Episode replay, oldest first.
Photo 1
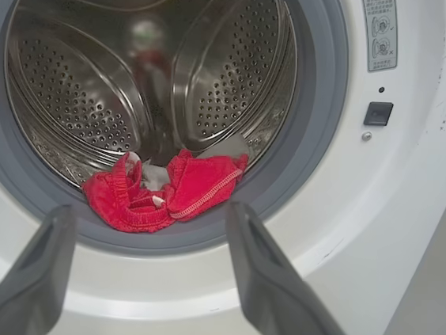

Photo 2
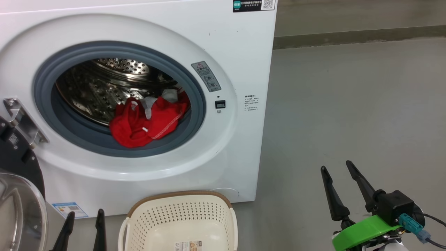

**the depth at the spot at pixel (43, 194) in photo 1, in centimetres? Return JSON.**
{"value_cm": 34.7}

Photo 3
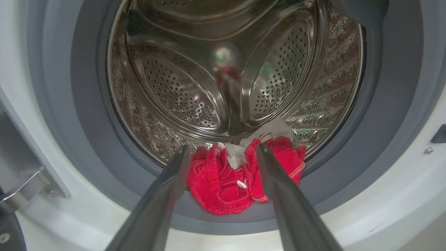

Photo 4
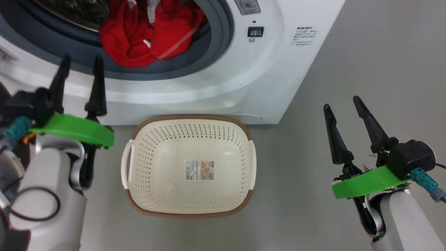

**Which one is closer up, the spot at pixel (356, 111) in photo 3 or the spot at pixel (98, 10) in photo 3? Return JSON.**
{"value": "spot at pixel (98, 10) in photo 3"}

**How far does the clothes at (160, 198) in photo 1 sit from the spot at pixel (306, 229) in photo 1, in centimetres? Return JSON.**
{"value_cm": 15.9}

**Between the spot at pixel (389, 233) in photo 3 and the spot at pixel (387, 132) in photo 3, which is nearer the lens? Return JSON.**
{"value": "spot at pixel (387, 132) in photo 3"}

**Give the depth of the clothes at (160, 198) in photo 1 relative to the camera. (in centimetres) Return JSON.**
{"value_cm": 43.8}

